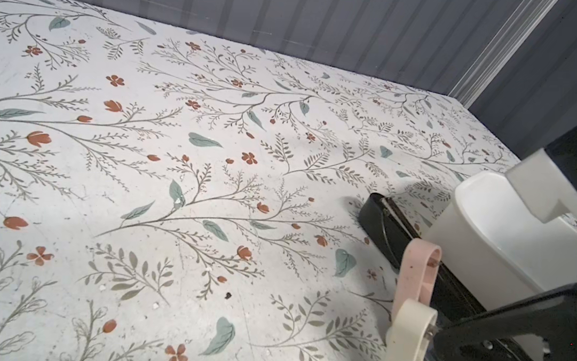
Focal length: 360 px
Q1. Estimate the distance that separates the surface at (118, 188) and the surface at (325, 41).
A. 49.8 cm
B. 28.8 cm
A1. A

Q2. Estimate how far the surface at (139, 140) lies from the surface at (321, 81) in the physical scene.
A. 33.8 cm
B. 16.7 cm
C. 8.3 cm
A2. A

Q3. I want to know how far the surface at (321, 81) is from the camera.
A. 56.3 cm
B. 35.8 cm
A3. A

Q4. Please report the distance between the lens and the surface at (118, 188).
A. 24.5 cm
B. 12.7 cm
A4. A

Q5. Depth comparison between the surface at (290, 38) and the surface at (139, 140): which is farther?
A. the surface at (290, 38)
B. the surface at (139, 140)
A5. A

